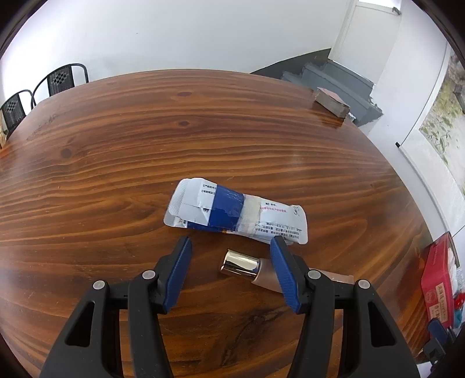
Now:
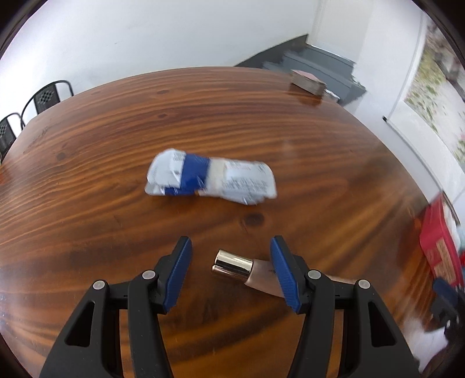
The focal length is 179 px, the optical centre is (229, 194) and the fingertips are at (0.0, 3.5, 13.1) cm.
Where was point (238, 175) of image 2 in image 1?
[273, 218]
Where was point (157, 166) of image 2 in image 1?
[183, 196]
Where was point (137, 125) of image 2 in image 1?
[155, 131]
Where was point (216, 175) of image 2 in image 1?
[250, 217]
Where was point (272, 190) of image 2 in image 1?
[304, 236]
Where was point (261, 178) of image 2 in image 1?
[295, 224]
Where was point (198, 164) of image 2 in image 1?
[230, 200]
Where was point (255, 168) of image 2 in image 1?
[291, 211]
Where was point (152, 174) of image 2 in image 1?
[175, 204]
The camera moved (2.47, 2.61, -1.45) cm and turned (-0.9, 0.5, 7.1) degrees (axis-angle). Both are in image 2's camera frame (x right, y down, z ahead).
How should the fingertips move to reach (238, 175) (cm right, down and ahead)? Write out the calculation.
In image 1: (273, 218)
Lens distortion: small
Without the rotation = (273, 218) rotated by (0.9, -0.5, -7.1) degrees = (274, 210)
Disparity in x = 274 − 238 = 36 px
Pixels from centre = 274 − 229 = 45 px
Depth = (focal length × move right − pixels from centre × move ahead) / disparity = (179 × 2.47 − 45 × (-1.45)) / 36 = (442.13 − (-65.25)) / 36 = 507.38 / 36 = 14.1 cm
Right of the camera = (x − centre x) × depth / focal length = (238 − 229) × 14.1 / 179 = 0.7 cm
Down from the camera = (y − centre y) × depth / focal length = (175 − 194) × 14.1 / 179 = -1.5 cm
From the fingertips = (right, down, depth) − fingertips = (0.7, -1.5, 14.1) − (0.0, 3.5, 13.1) = (0.7, -5.0, 1.0) cm
Between the fingers? no
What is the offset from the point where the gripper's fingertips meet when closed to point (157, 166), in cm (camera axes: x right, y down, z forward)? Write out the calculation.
In image 1: (183, 196)
Lens distortion: small
Without the rotation = (183, 196) rotated by (0.9, -0.5, -7.1) degrees = (182, 199)
Disparity in y = 199 − 166 = 33 px
Pixels from centre = 199 − 194 = 5 px
Depth = (focal length × move down − pixels from centre × move ahead) / disparity = (179 × 2.61 − 5 × (-1.45)) / 33 = (467.19 − (-7.25)) / 33 = 474.44 / 33 = 14.4 cm
Right of the camera ≈ -6.1 cm
Down from the camera ≈ -2.4 cm
From the fingertips = (right, down, depth) − fingertips = (-6.1, -2.4, 14.4) − (0.0, 3.5, 13.1) = (-6.1, -5.9, 1.3) cm
Between the fingers? no
